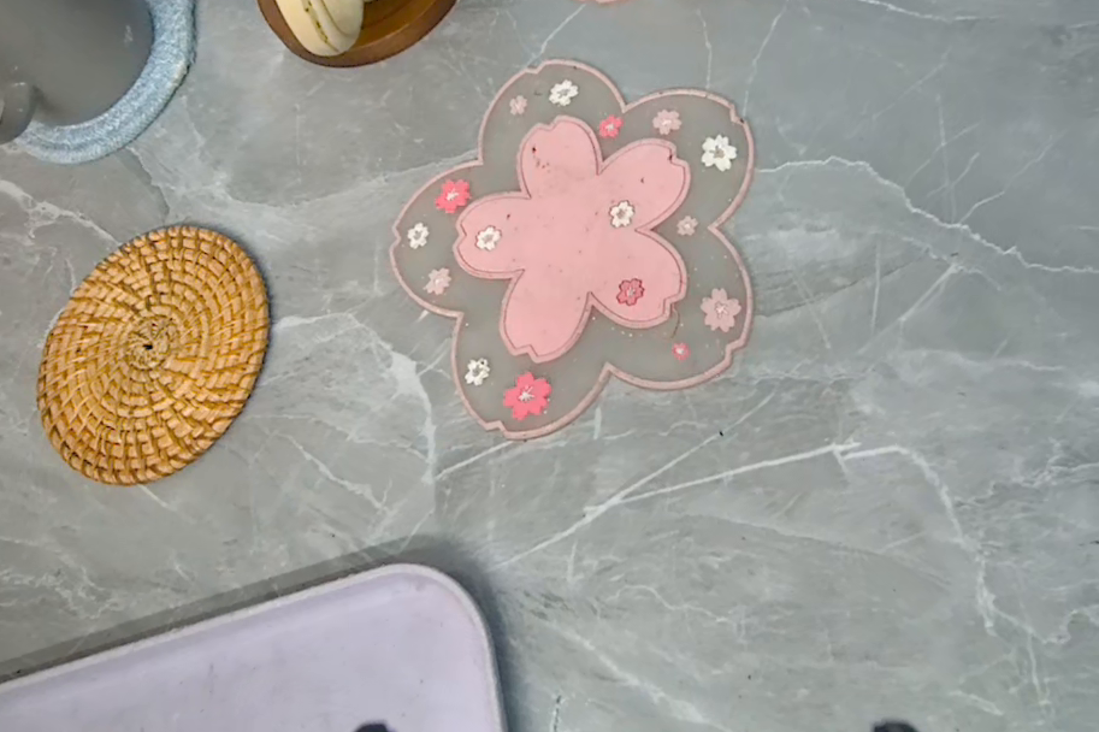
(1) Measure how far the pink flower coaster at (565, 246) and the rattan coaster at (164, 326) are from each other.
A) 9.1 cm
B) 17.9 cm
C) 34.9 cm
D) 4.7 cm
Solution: B
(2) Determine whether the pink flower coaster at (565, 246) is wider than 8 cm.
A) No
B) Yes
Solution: B
